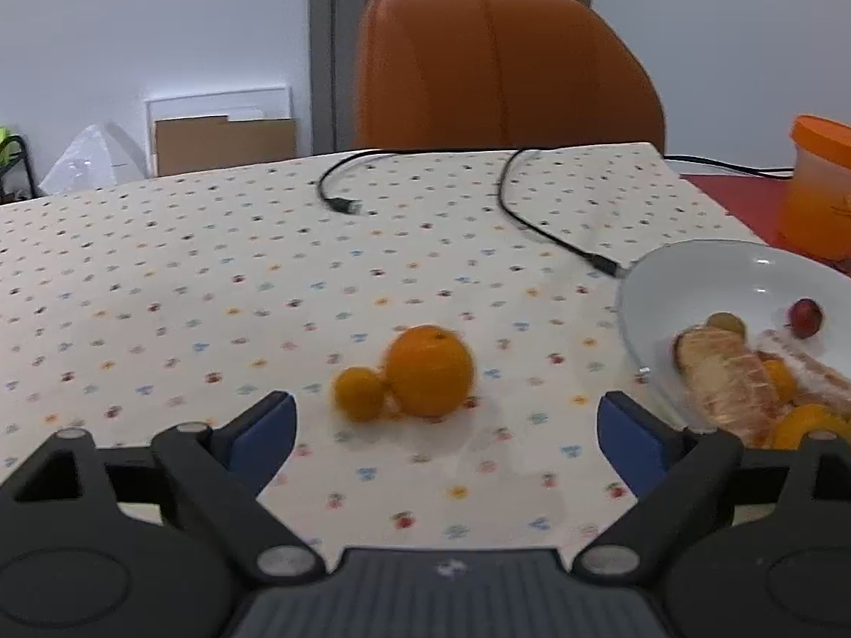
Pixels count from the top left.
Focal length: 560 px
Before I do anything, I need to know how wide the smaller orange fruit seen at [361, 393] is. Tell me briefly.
Close to 1.0 inches.
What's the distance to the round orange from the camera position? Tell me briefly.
The depth is 9.2 inches.
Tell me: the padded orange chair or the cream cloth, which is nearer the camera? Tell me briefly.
the cream cloth
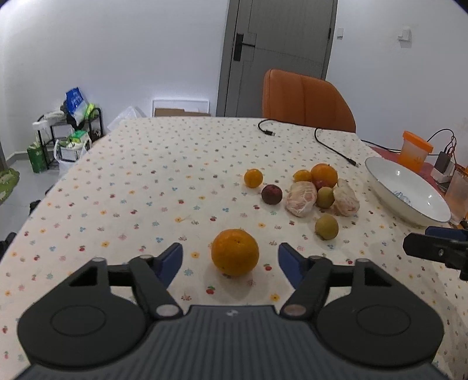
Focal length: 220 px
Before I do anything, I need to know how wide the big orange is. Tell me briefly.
Close to 1.6 inches.
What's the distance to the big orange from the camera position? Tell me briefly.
The depth is 6.4 inches.
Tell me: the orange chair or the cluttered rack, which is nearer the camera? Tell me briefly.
the orange chair
